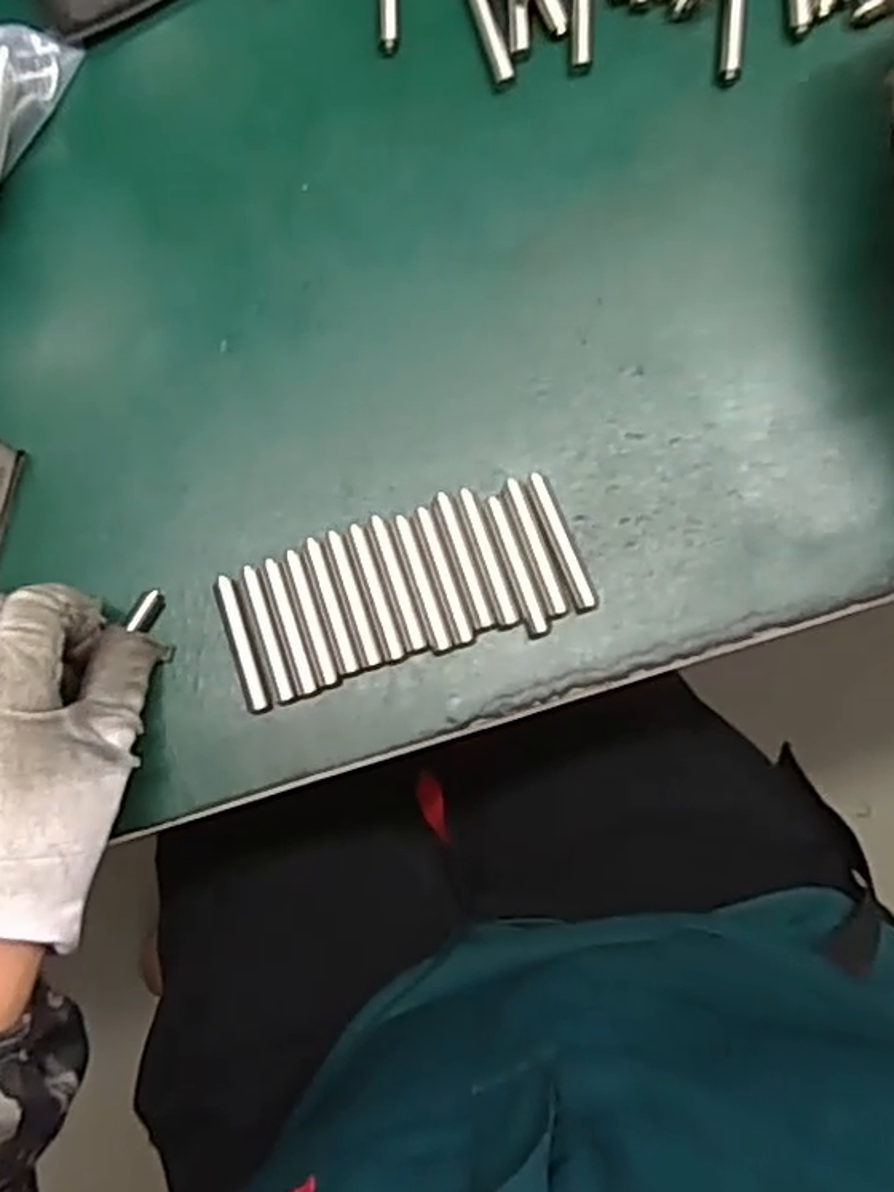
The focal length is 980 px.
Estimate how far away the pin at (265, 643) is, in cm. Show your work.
Endpoints: (257, 566), (279, 707)
Physical size ≈ 4.9 cm
Size in the image = √((279 − 257)² + (707 − 566)²) = 143 px
Distance from the camera = focal length × physical size / size in the image = 980 × 4.9 / 143 = 33.6 cm
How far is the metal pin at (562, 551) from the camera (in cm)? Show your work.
Endpoints: (530, 474), (590, 611)
Physical size ≈ 5.0 cm
Size in the image = √((590 − 530)² + (611 − 474)²) = 150 px
Distance from the camera = focal length × physical size / size in the image = 980 × 5.0 / 150 = 32.7 cm
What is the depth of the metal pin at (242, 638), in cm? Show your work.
Endpoints: (220, 576), (261, 713)
Physical size ≈ 4.9 cm
Size in the image = √((261 − 220)² + (713 − 576)²) = 143 px
Distance from the camera = focal length × physical size / size in the image = 980 × 4.9 / 143 = 33.6 cm
